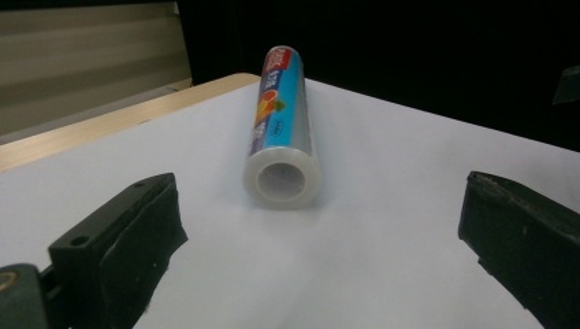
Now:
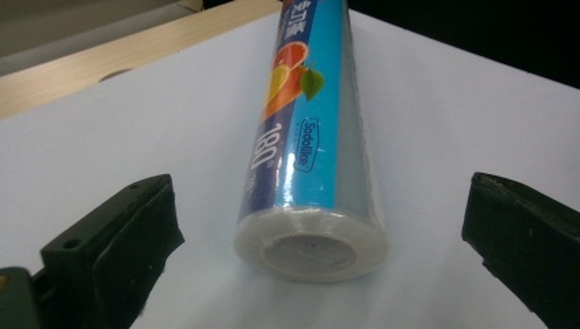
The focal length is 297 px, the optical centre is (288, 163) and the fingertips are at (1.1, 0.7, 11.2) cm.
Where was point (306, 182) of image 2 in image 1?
[277, 139]
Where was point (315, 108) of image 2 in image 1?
[281, 115]
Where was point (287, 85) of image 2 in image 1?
[267, 108]
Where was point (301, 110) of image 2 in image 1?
[274, 116]
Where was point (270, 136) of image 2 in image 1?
[259, 128]
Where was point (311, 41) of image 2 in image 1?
[279, 88]
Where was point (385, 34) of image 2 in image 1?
[331, 92]
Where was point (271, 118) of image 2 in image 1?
[259, 122]
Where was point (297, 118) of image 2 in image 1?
[272, 119]
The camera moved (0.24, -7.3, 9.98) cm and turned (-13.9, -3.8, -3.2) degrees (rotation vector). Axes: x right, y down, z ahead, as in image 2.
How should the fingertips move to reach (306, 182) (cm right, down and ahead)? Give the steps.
Same point in image 1: (277, 139)
Lens distortion: small
With the camera's turn undone = (277, 139) rotated by (13.9, 3.8, 3.2) degrees = (300, 63)
Disparity in y = 63 - 182 = -119 px
Pixels from centre = 63 - 163 = -100 px
Depth = (focal length × move down - pixels from centre × move ahead) / disparity = (297 × (-7.3) - (-100) × 9.98) / (-119) = (-2168.1 - (-998)) / (-119) = -1170.1 / (-119) = 9.8 cm
Right of the camera = (x - centre x) × depth / focal length = (306 - 288) × 9.8 / 297 = 0.6 cm
Down from the camera = (y - centre y) × depth / focal length = (182 - 163) × 9.8 / 297 = 0.6 cm
Offset = (right, down, depth) - fingertips = (0.6, 0.6, 9.8) - (1.1, 0.7, 11.2) = (-0.5, -0.1, -1.4) cm
Between the fingers? yes
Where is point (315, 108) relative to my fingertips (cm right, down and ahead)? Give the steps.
Same point in image 1: (281, 115)
Lens distortion: small
With the camera's turn undone = (281, 115) rotated by (13.9, 3.8, 3.2) degrees = (306, 37)
Disparity in y = 37 - 108 = -71 px
Pixels from centre = 37 - 163 = -126 px
Depth = (focal length × move down - pixels from centre × move ahead) / disparity = (297 × (-7.3) - (-126) × 9.98) / (-71) = (-2168.1 - (-1257.48)) / (-71) = -910.62 / (-71) = 12.8 cm
Right of the camera = (x - centre x) × depth / focal length = (315 - 288) × 12.8 / 297 = 1.2 cm
Down from the camera = (y - centre y) × depth / focal length = (108 - 163) × 12.8 / 297 = -2.4 cm
Offset = (right, down, depth) - fingertips = (1.2, -2.4, 12.8) - (1.1, 0.7, 11.2) = (0.1, -3.1, 1.6) cm
Between the fingers? no
